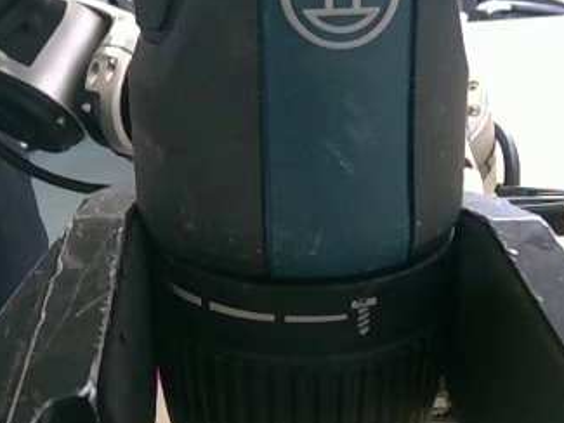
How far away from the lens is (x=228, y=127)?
0.067m

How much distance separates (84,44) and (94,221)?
21.9cm

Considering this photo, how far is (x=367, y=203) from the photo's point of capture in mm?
70

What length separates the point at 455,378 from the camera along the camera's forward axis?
8.5 cm

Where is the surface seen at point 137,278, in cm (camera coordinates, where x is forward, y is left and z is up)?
(7.5, 1.6, -0.7)

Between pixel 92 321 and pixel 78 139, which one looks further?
pixel 78 139

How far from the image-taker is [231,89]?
65 millimetres

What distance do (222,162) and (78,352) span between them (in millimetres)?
23

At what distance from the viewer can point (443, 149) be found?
71mm

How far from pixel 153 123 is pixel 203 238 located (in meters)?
0.013

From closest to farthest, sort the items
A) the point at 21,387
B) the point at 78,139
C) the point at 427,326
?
the point at 21,387
the point at 427,326
the point at 78,139

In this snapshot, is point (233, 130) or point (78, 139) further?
point (78, 139)

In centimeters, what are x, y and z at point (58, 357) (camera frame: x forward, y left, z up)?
(6.1, 2.0, -1.3)

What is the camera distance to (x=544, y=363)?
0.215 ft

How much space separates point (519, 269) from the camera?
70 millimetres

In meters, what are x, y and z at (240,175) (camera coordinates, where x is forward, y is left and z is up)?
(0.068, 0.004, 0.004)

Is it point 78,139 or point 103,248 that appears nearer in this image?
point 103,248

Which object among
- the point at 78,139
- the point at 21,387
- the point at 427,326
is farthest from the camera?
the point at 78,139

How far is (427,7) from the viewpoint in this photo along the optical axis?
0.211 ft

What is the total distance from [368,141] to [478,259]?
0.068ft

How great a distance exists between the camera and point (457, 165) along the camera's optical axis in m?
0.074
